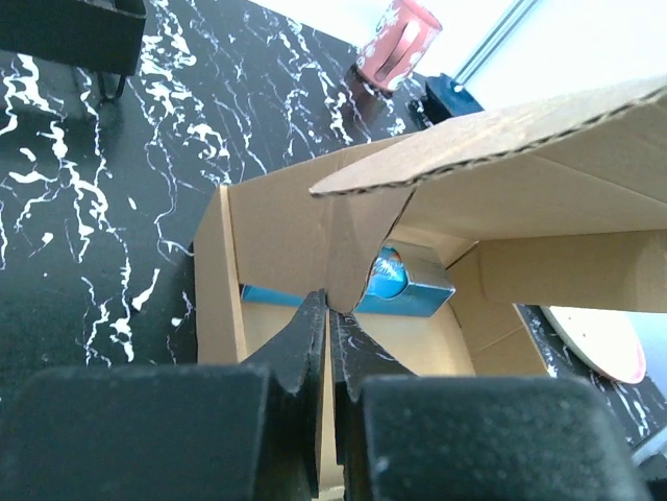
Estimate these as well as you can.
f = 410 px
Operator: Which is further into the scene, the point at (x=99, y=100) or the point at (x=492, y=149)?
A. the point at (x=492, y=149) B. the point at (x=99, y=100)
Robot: B
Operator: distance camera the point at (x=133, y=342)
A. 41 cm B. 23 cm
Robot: B
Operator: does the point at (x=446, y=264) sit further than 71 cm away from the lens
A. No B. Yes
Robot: A
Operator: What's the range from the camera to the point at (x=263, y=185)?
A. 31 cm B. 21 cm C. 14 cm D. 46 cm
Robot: B
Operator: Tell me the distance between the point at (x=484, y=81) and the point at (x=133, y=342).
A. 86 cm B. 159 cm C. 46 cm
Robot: A
